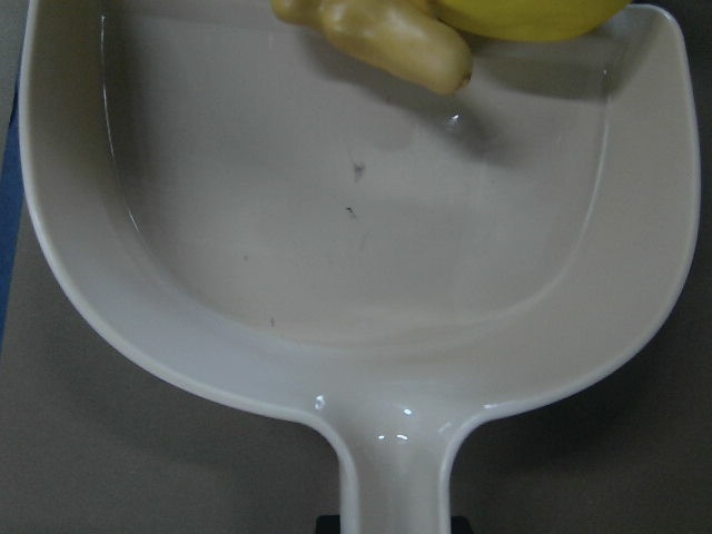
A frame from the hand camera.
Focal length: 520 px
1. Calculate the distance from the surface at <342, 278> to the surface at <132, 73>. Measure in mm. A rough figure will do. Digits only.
112
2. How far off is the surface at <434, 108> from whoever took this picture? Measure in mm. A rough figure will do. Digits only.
211
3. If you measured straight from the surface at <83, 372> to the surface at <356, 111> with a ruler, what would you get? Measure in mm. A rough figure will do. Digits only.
148
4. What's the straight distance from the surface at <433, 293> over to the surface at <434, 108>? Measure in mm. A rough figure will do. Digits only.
75
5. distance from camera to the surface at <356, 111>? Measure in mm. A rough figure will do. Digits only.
209
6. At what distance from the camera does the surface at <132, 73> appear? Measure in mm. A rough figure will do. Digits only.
197
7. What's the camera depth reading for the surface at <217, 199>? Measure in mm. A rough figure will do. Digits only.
197
